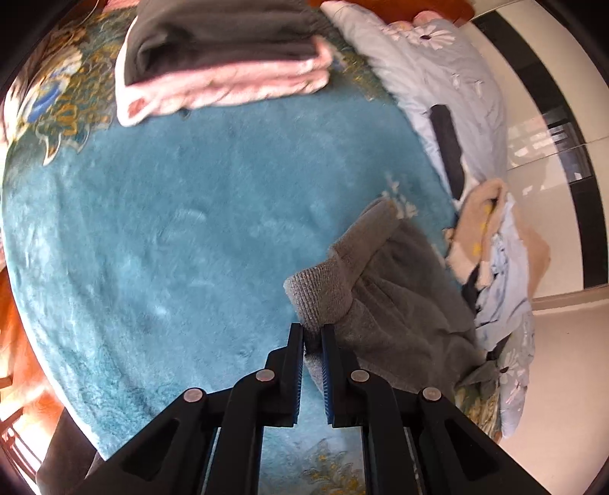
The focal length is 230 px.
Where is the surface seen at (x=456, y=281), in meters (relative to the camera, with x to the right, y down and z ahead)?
(0.308, 0.031, 0.415)

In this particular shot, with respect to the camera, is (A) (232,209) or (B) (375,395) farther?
(A) (232,209)

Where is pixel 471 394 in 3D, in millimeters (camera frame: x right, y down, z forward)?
(412, 321, 416)

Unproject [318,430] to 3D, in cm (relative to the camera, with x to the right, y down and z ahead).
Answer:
(1.1, 17.7, 20.7)

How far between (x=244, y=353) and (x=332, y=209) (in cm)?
18.9

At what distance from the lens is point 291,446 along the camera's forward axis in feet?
0.621

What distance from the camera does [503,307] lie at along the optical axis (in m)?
0.405

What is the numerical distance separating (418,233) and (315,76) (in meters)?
0.299

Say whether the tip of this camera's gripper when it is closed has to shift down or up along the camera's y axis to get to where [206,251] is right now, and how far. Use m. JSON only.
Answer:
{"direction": "up", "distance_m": 0.049}

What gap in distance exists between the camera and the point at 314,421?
208 mm

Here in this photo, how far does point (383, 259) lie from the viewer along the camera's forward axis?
297 mm

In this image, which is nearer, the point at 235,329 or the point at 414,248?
the point at 235,329

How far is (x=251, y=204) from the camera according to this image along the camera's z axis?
0.720 ft

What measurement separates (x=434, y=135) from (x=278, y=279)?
50.0cm

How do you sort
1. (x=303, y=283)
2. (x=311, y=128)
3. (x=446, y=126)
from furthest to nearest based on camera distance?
(x=446, y=126)
(x=311, y=128)
(x=303, y=283)

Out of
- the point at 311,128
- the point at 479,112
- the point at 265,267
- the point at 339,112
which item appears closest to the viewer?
the point at 265,267

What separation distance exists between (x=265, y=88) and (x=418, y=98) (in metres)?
0.414

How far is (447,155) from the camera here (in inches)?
16.97

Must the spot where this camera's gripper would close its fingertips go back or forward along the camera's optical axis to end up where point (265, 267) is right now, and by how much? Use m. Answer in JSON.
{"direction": "forward", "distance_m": 0.087}

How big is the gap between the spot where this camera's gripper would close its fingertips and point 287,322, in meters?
0.091

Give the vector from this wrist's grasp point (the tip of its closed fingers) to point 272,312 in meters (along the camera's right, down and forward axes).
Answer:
(-0.033, 0.007, 0.082)

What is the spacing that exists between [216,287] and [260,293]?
4.1cm

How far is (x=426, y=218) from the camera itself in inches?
15.61

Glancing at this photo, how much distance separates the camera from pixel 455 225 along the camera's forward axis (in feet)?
1.526

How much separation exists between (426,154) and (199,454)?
2.020 ft

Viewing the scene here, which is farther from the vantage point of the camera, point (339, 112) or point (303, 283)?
point (339, 112)

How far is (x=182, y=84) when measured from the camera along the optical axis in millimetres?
147
